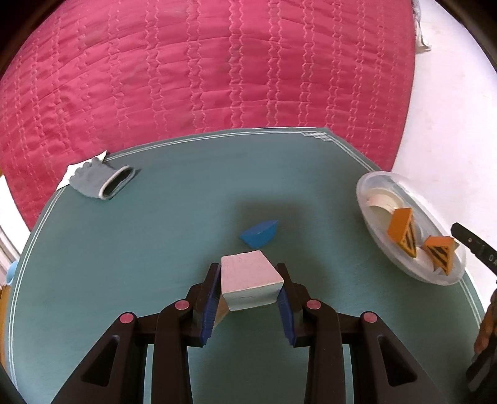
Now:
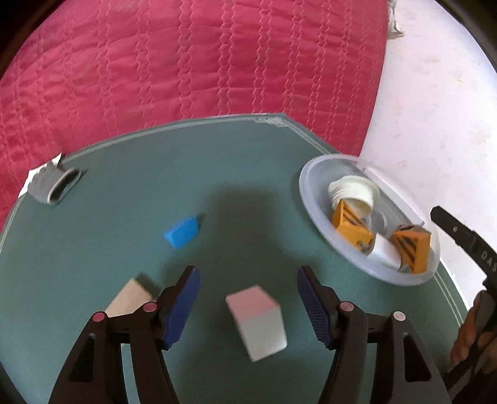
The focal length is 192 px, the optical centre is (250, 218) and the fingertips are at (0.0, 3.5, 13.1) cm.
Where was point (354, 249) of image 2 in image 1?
[403, 252]
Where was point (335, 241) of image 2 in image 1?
[388, 244]
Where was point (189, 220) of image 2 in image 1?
[272, 223]
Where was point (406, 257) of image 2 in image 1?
[438, 262]
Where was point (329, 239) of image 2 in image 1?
[382, 243]
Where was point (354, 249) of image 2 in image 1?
[402, 252]
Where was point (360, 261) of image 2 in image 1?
[407, 263]
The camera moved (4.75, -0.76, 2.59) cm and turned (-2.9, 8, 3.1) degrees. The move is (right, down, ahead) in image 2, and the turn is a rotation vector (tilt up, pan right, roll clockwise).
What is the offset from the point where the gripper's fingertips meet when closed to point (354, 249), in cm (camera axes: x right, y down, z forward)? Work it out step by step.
Match in image 1: (403, 252)
Lens distortion: too large to triangulate
Depth by eye: about 14.7 cm
Right of the camera: about 9.1 cm
Down from the camera: about 2.7 cm
Offset = (right, down, depth) - fingertips = (9.1, 2.7, 14.7) - (0.0, 3.5, 13.1) = (9.1, -0.8, 1.6) cm
Would the fingertips close on that exact spot? no
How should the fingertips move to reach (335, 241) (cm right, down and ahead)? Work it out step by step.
Match in image 1: (388, 244)
Lens distortion: too large to triangulate
Depth by eye: about 15.6 cm
Right of the camera: about 7.6 cm
Down from the camera: about 2.0 cm
Offset = (right, down, depth) - fingertips = (7.6, 2.0, 15.6) - (0.0, 3.5, 13.1) = (7.6, -1.5, 2.5) cm
Would the fingertips close on that exact spot? no
